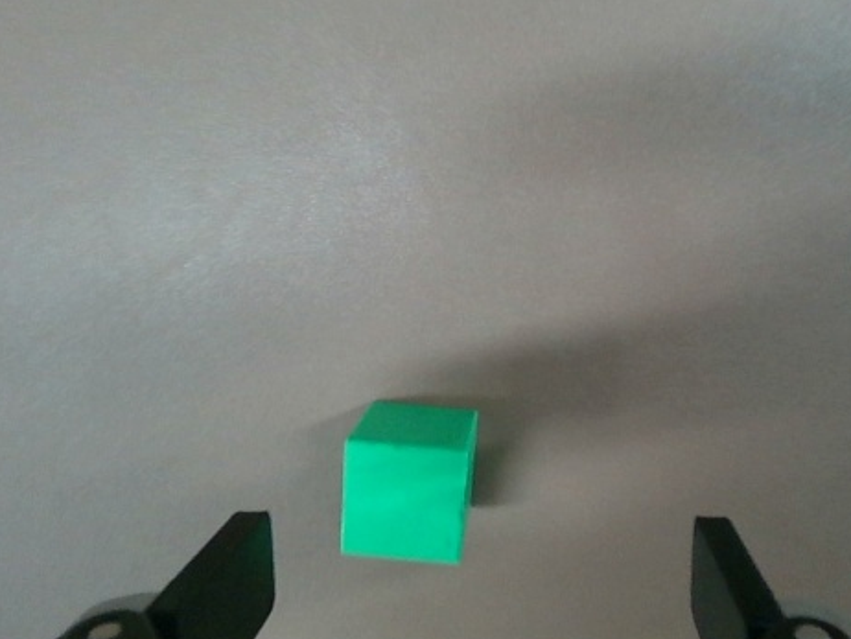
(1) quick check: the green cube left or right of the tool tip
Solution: Left.
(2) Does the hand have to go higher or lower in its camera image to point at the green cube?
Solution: Up.
